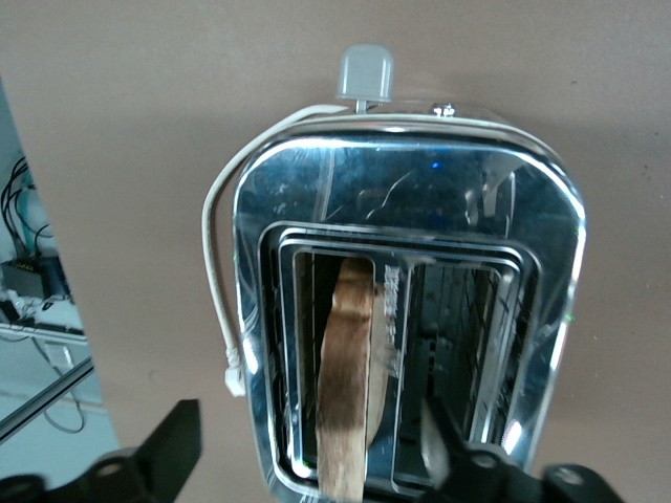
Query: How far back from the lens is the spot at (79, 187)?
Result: It's 41.7 cm away.
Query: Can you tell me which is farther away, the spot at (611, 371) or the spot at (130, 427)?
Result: The spot at (130, 427) is the farther one.
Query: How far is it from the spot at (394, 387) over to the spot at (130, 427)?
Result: That's roughly 50.5 cm.
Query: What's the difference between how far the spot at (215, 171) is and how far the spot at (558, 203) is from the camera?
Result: The gap is 22.8 cm.
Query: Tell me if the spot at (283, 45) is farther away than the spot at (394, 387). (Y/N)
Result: Y
